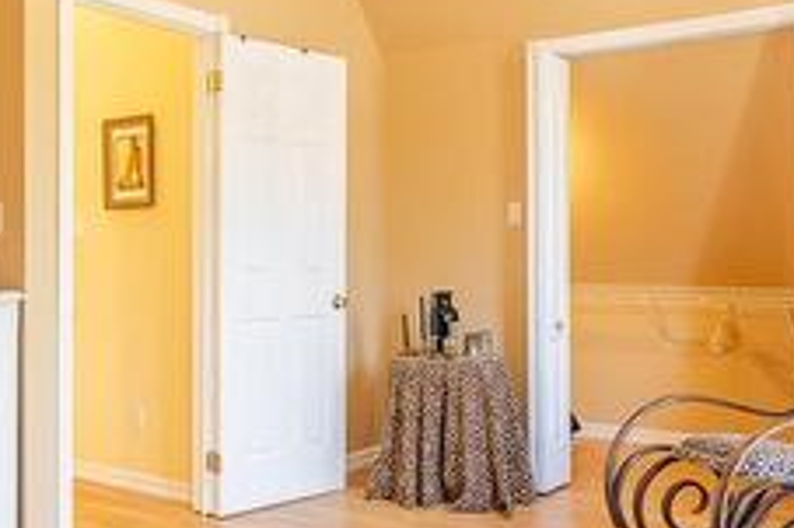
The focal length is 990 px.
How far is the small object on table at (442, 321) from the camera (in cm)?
455.9
